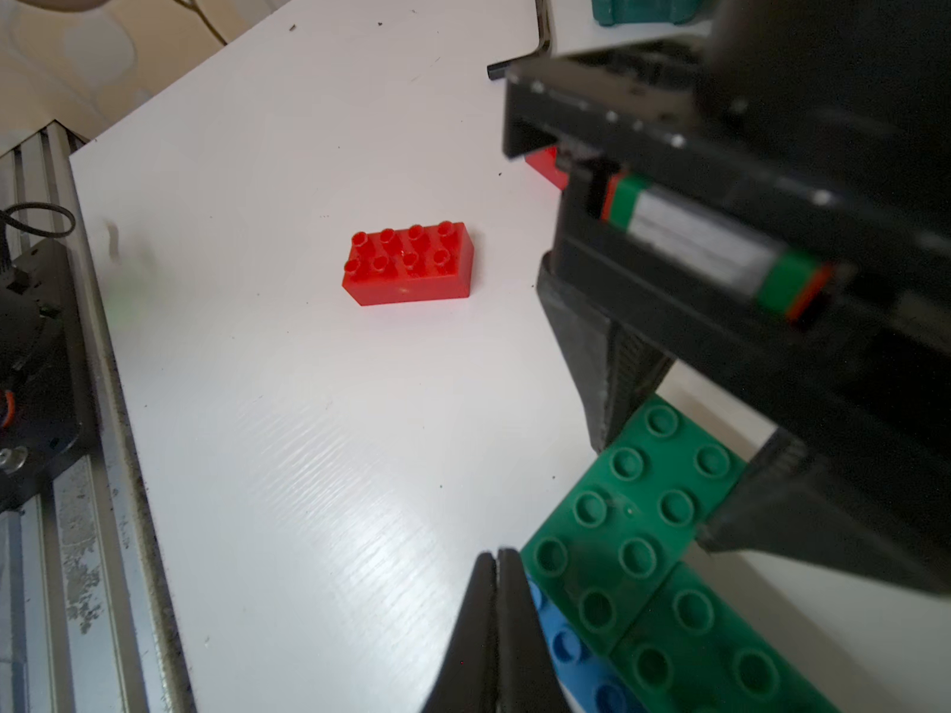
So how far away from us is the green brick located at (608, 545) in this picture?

116 mm

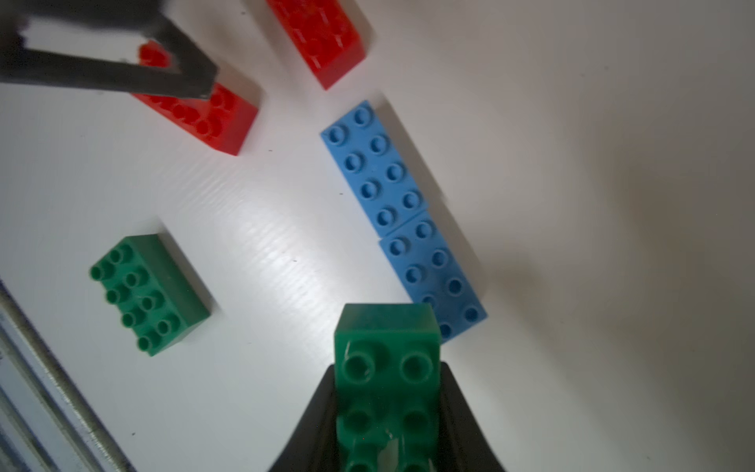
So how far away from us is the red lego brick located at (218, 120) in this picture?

148 mm

